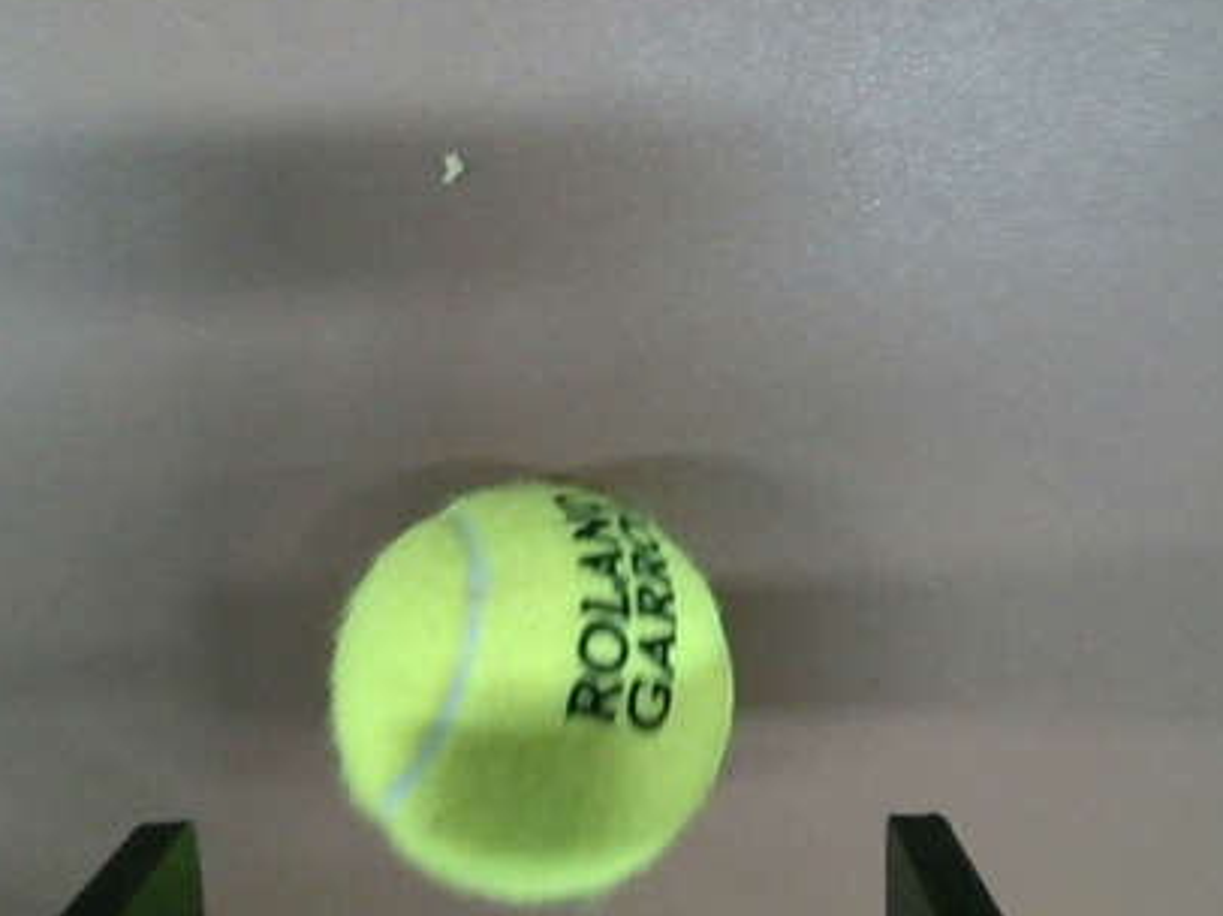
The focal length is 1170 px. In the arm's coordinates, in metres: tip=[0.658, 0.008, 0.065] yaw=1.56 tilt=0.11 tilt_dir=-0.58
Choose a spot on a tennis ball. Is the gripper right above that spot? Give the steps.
Tennis ball: at (534, 688)
Going straight down, the gripper lands at: (548, 823)
Offset right in the picture ≈ -0.001 m
Offset up in the picture ≈ 0.020 m
Picture right, in the arm's axes = (cos(yaw), sin(yaw)) = (cos(1.56), sin(1.56)) = (0.011, 1.000)
Picture up, in the arm's axes = (-sin(yaw), cos(yaw)) = (-1.000, 0.011)
Move = offset right * picture right + offset up * picture up = -0.001 * (0.011, 1.000) + 0.020 * (-1.000, 0.011) = (-0.020, -0.001) m
Goal = tip + move = (0.658, 0.008) + (-0.020, -0.001) = (0.638, 0.007) m
Distance to move = sqrt((-0.020)^2 + (-0.001)^2) = 0.02002 m
Lined up (within 0.02 m)? 0.02002 >= 0.02, so no
